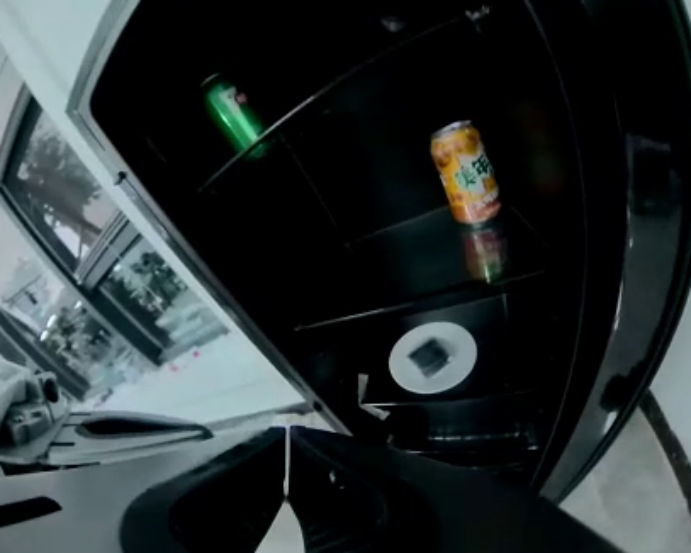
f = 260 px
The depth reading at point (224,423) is 38 inches.
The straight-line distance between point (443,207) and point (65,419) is 19 inches.
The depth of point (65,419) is 3 inches.
